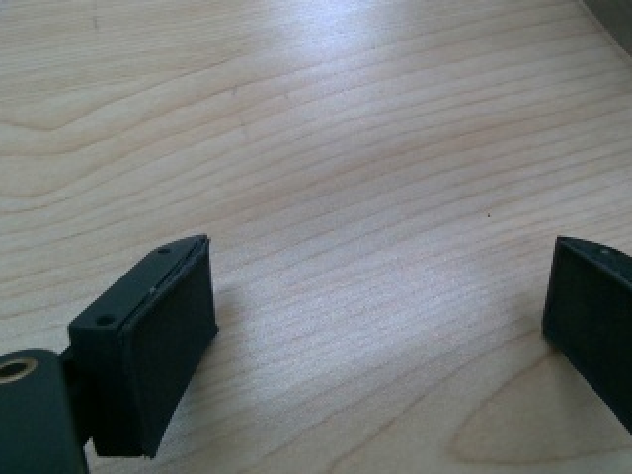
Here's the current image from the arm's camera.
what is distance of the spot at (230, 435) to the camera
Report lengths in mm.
Approximately 92 mm.
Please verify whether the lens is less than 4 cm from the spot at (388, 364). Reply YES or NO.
NO
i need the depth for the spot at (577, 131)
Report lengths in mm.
I'd say 127 mm.
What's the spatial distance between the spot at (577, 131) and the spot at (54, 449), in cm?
Roughly 14.6 cm in a straight line.
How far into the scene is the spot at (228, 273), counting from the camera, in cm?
That's 11.0 cm.
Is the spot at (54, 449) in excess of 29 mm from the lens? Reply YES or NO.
YES
